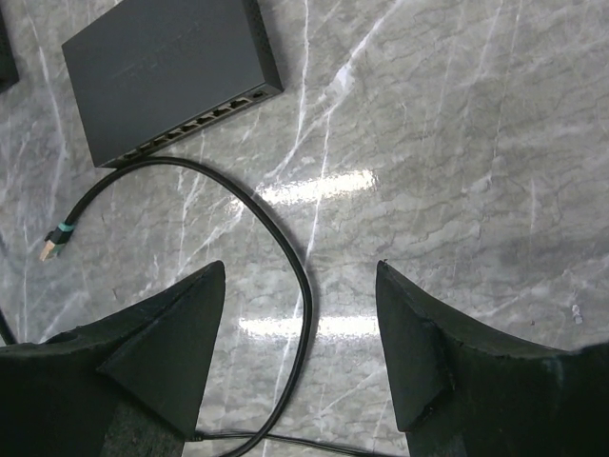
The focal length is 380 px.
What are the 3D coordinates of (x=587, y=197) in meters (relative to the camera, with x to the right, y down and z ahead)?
(0.142, -0.015, 0.190)

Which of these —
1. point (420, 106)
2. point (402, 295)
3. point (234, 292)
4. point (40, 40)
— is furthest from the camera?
point (40, 40)

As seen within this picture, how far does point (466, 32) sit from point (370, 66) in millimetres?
55

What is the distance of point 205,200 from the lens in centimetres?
28.0

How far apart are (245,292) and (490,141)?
0.615 feet

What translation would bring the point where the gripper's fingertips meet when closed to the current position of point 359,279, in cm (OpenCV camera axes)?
(3.6, 1.5, 9.1)

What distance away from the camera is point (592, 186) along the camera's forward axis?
0.19 meters

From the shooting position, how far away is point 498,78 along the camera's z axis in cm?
20.1

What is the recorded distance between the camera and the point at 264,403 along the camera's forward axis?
10.88 inches

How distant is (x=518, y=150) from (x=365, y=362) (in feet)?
0.51

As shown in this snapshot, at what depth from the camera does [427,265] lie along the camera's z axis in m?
0.22

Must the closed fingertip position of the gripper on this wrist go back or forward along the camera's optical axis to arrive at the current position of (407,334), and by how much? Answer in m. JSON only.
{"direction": "back", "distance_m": 0.051}

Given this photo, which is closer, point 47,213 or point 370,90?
point 370,90

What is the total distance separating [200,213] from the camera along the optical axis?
282 mm

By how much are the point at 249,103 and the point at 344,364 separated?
0.608 feet

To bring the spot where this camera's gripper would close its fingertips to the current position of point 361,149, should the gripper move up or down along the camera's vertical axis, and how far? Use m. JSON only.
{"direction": "up", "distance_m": 0.066}

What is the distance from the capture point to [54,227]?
348 mm

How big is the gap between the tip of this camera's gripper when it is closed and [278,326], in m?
0.13

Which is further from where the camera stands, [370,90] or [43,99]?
[43,99]

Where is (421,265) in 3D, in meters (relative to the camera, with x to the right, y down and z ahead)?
(0.066, 0.023, 0.225)

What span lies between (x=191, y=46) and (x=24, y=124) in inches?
8.77

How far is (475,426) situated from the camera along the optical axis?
6.2 centimetres

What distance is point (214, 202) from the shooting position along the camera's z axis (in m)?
0.28

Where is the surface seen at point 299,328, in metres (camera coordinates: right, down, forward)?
(-0.009, 0.071, 0.260)

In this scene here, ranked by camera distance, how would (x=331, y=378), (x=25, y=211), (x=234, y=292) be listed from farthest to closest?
(x=25, y=211) → (x=234, y=292) → (x=331, y=378)

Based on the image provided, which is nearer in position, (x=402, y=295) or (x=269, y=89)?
(x=402, y=295)

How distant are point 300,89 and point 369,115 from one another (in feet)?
0.17
